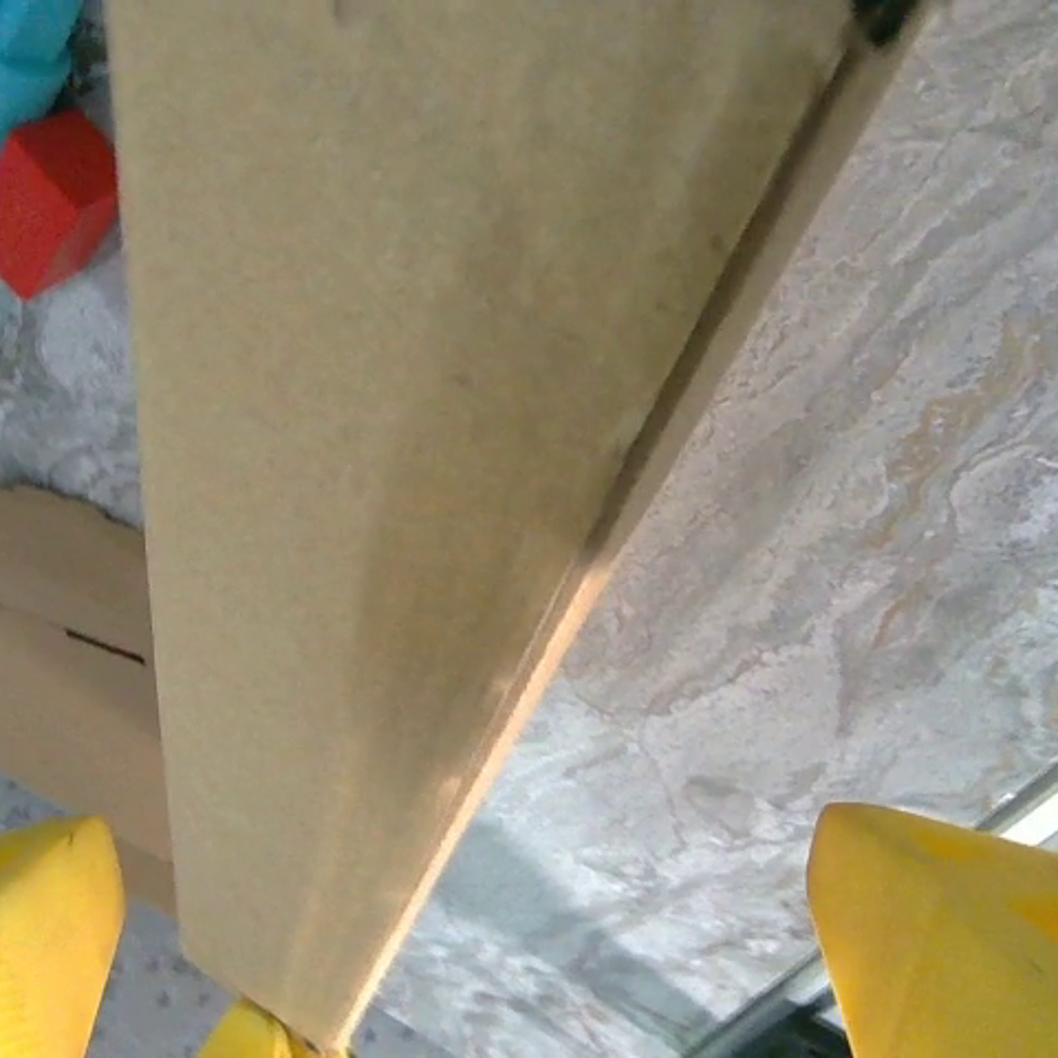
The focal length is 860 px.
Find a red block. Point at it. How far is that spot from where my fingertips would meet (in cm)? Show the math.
Where the fingertips would meet: pixel (466, 856), depth ≈ 9.3 cm
Red block: pixel (45, 214), depth ≈ 27.6 cm
Ahead = object depth − fingertip depth = 27.6 − 9.3 = 18.3 cm
Right of the fingertips ≈ -13.4 cm
Down from the fingertips ≈ -13.7 cm
Straight-line distance = √(ahead² + right² + down²) = √(18.3² + (-13.4)² + (-13.7)²) = 26.5 cm
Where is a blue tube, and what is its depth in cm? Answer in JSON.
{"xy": [1, 71], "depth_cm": 24.8}
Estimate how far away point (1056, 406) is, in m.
0.201
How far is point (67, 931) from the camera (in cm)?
8.3
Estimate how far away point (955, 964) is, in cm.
6.9
